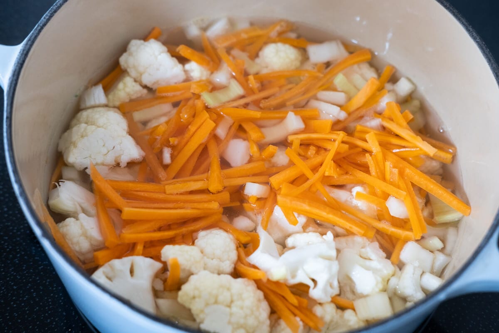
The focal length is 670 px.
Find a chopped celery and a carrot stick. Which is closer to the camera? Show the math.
Chopped celery: at (223, 94), depth ≈ 39.7 cm
Carrot stick: at (170, 232), depth ≈ 34.0 cm
Comparison: 34.0 < 39.7
Answer: carrot stick
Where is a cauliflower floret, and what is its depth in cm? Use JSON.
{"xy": [99, 140], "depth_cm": 36.4}
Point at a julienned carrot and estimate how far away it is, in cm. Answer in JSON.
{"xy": [178, 197], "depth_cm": 35.2}
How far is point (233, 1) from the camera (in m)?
0.417
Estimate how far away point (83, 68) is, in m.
0.386
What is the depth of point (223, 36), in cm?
42.3
